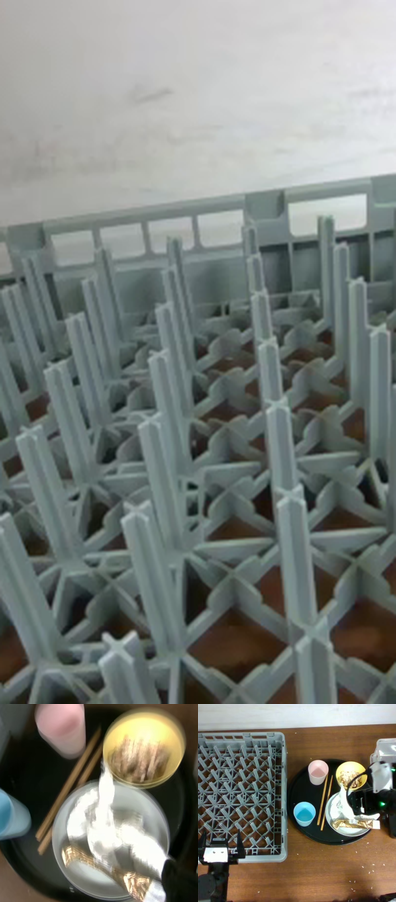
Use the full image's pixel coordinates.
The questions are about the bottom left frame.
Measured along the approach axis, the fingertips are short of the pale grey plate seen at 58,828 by 20.1 cm.
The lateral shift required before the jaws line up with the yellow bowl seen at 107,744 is 5.0 cm to the right.
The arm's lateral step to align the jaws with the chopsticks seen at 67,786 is 2.0 cm to the left.
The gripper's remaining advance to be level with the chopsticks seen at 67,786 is 25.0 cm.
